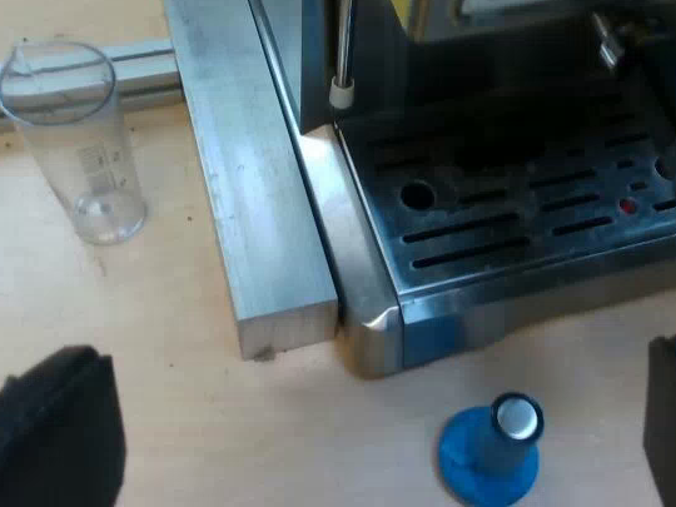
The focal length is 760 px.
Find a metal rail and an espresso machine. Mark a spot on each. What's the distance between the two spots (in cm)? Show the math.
Metal rail: at (232, 157), depth: about 41.6 cm
Espresso machine: at (527, 207), depth: about 41.0 cm
Offset across the image: about 16.3 cm
Depth offset = 41.6 - 41.0 = 0.6 cm
Distance = sqrt(offset across the image^2 + depth offset^2) = sqrt(16.3^2 + 0.6^2) = 16.3 cm
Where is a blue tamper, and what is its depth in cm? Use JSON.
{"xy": [488, 453], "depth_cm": 35.1}
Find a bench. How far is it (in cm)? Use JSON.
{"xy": [152, 318], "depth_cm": 41.9}
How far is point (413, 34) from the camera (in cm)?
22.7
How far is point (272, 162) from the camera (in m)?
0.42
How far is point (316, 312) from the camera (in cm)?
38.3
